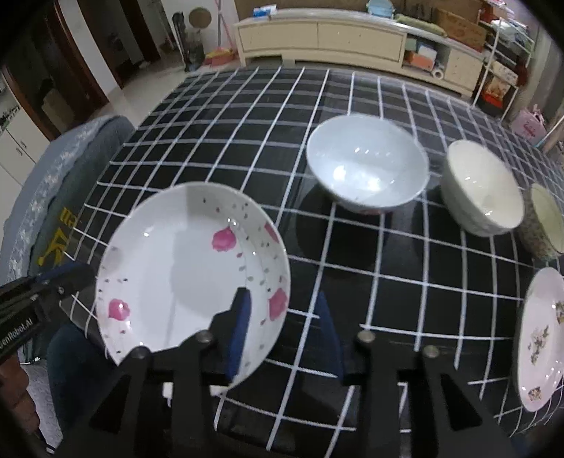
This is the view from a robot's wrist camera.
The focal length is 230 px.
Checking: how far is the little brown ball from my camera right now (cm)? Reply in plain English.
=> I can't spot any little brown ball.
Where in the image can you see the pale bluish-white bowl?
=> [367, 163]
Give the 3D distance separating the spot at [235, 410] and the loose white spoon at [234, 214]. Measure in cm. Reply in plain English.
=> No loose white spoon in view, so I can't say.
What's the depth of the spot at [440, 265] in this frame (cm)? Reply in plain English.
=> It's about 18.4 centimetres away.
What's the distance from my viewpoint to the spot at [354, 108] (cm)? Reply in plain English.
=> That's 30.5 centimetres.
